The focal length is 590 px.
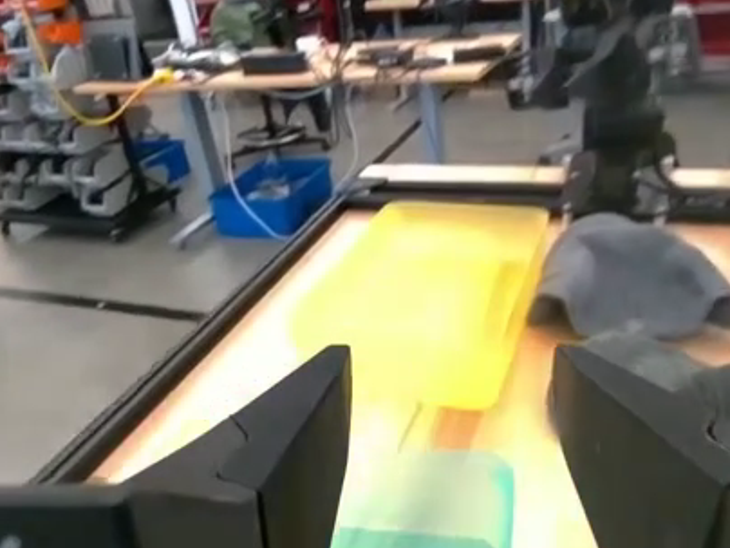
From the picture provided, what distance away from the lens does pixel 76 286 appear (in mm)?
3036

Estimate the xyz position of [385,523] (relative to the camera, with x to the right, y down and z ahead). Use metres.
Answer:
(0.015, 0.167, 0.391)

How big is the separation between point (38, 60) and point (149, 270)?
1128 millimetres

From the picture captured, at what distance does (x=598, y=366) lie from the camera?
0.297 ft

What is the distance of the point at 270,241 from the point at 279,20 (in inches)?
48.15

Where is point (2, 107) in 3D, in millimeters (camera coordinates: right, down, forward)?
(-1943, -895, 3255)

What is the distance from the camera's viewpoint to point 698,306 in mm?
484

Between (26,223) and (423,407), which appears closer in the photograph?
(423,407)

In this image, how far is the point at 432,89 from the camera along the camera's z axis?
2.477 metres

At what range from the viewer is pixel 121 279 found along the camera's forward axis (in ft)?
9.945

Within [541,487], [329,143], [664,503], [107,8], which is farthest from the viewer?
[329,143]

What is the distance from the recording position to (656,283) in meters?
0.524

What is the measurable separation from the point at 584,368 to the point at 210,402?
47.9cm

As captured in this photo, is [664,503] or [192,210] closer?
[664,503]

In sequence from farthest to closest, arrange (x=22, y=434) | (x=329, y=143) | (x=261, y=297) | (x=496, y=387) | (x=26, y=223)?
(x=329, y=143) > (x=26, y=223) > (x=22, y=434) > (x=261, y=297) > (x=496, y=387)

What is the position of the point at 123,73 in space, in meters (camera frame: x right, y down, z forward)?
(-1.181, -0.987, 2.947)

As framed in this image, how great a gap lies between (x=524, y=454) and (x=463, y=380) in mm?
79

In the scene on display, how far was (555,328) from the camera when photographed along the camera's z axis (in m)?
0.547

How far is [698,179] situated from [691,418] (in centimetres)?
87.0

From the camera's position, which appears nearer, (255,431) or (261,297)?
(255,431)

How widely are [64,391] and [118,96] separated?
1542 millimetres

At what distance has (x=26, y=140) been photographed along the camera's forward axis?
3281 millimetres

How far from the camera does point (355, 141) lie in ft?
14.073
